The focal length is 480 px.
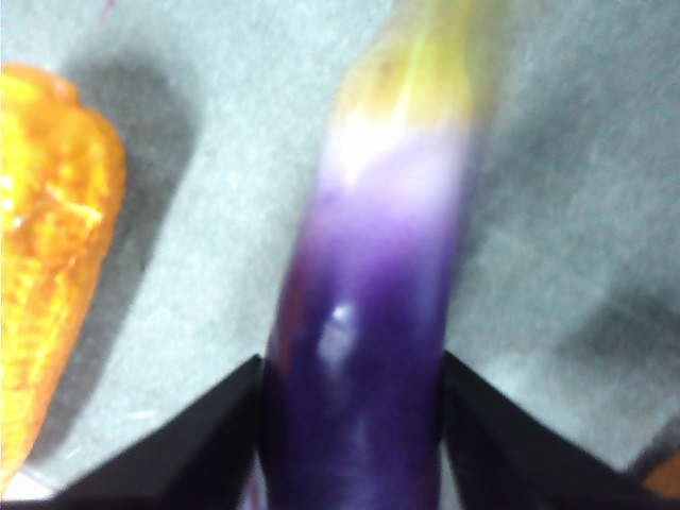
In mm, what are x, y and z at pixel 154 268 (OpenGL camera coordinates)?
(-55, -4, -137)

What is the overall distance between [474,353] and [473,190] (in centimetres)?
4.4

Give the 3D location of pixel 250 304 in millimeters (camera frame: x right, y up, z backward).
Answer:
(-28, -14, -136)

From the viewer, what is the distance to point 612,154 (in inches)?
4.53

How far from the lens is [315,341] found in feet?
0.309

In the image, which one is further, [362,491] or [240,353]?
[240,353]

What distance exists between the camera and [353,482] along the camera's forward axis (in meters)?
0.092

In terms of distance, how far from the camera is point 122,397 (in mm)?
148

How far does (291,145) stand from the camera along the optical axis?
12.5 cm

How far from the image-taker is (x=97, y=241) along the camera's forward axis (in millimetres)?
119

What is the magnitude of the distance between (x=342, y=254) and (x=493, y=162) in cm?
5.0

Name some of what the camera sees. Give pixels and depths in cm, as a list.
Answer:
- corn cob (43,245): 10.8 cm
- eggplant (361,351): 9.2 cm

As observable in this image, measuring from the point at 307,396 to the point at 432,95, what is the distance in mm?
66

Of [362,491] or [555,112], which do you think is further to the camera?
[555,112]

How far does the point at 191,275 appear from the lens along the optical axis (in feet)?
0.446

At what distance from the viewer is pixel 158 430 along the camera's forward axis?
84 mm

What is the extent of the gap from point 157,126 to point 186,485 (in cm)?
9.1

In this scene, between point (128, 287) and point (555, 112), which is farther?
point (128, 287)
